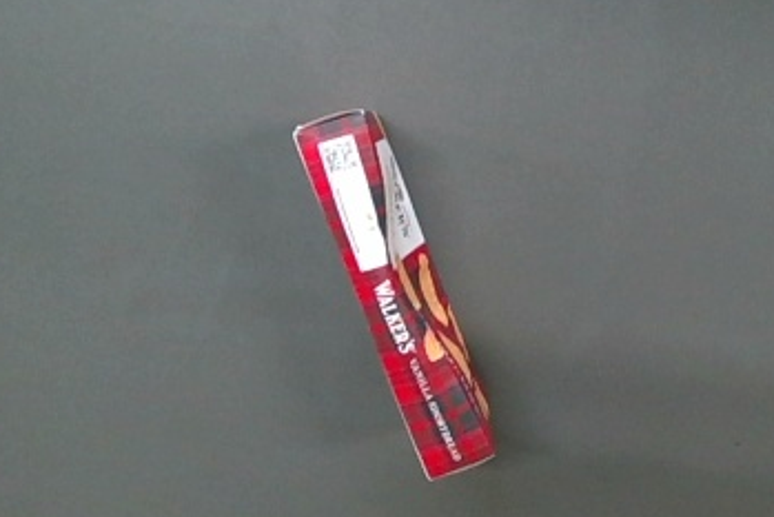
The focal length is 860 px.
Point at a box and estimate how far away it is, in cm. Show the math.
Location: (344, 147)
Endpoints: (332, 116), (465, 466)
Apparent size = sqrt((465 - 332)**2 + (466 - 116)**2) = 374 px
Real size ~ 21.2 cm
Distance = focal length * real size / apparent size = 860 * 21.2 / 374 = 48.7 cm
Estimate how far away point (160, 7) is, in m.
0.545
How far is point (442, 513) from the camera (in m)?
0.603
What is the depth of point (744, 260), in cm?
57.9
